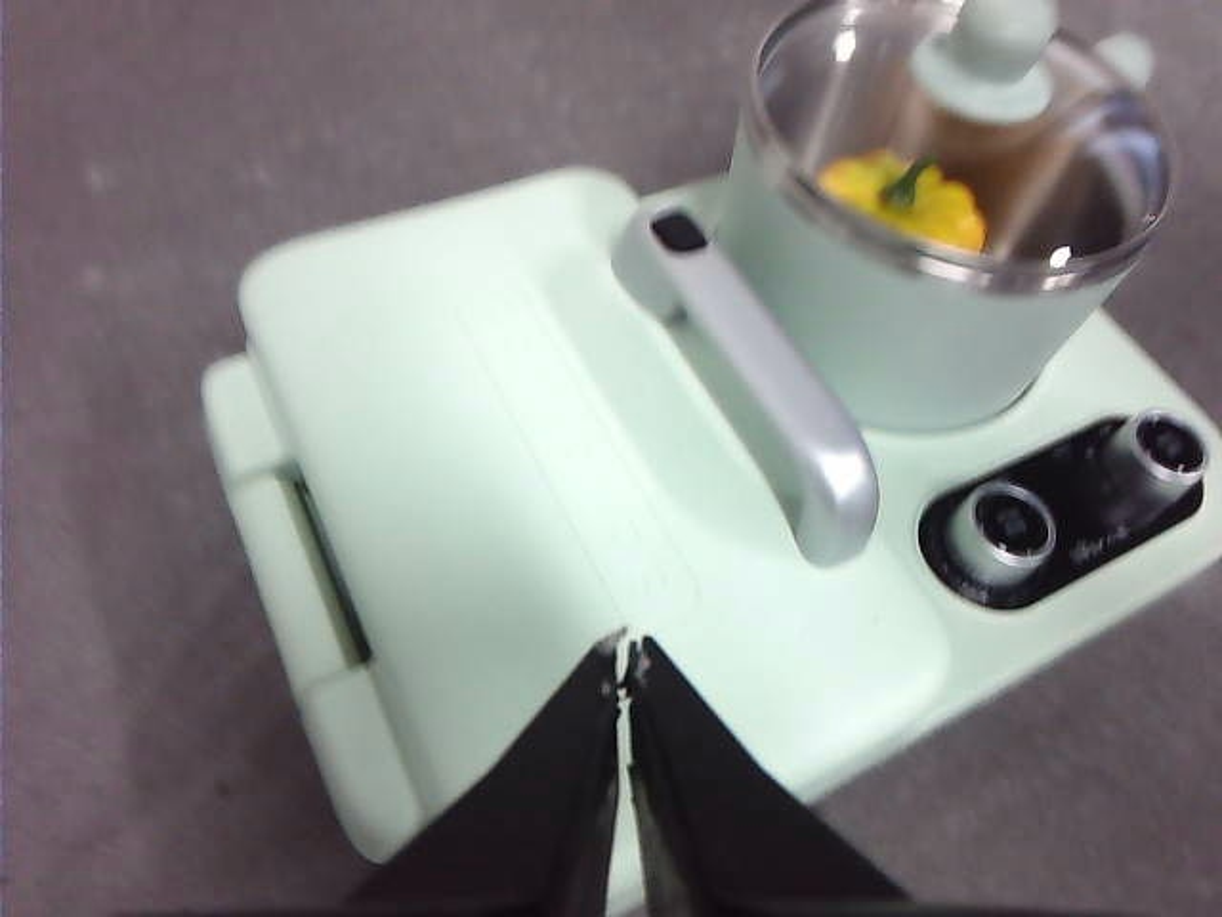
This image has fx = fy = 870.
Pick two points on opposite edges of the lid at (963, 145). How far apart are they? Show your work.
True size ≈ 15.6 cm
Opposite edges: (755, 145), (1165, 145)
Size in the image = 1165 - 755 = 410 px
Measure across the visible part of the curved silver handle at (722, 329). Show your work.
True size ≈ 13.6 cm
Opposite edges: (642, 210), (865, 542)
Size in the image = √((865 - 642)² + (542 - 210)²) = 400 px
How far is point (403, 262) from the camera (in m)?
0.333
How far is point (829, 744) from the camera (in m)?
0.253
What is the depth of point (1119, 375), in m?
0.385
